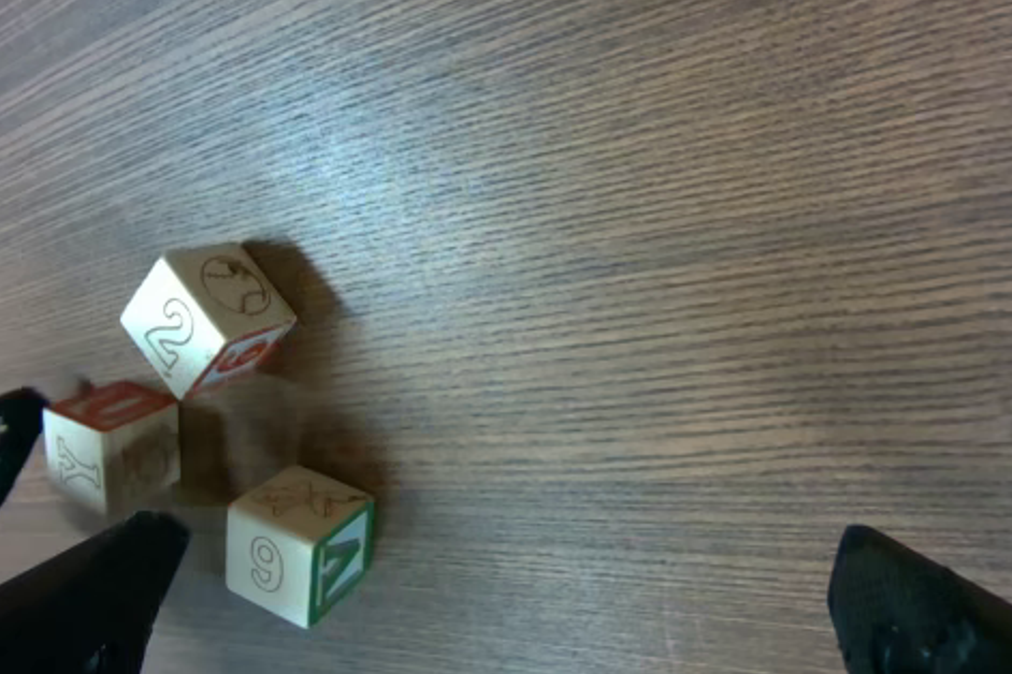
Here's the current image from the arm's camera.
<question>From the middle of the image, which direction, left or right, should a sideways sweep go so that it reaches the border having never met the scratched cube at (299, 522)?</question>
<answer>Right.</answer>
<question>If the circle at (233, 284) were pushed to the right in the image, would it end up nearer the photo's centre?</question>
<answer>Yes.</answer>
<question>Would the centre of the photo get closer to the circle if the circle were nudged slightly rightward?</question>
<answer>Yes.</answer>
